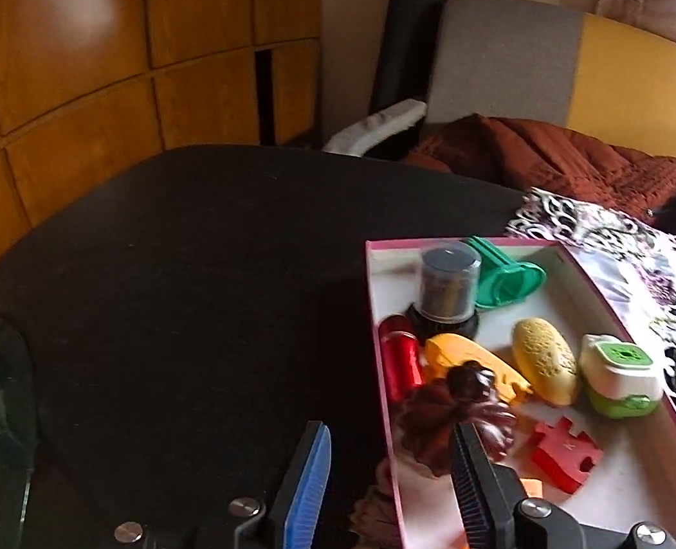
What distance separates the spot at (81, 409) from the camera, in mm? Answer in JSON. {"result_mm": 252}
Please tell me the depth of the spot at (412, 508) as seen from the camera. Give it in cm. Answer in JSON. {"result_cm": 17.9}
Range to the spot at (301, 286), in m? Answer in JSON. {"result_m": 0.348}
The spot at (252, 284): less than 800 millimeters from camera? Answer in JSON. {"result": true}
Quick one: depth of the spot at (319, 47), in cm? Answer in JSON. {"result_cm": 130.7}
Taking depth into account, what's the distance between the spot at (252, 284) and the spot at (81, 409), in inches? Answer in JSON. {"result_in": 7.4}
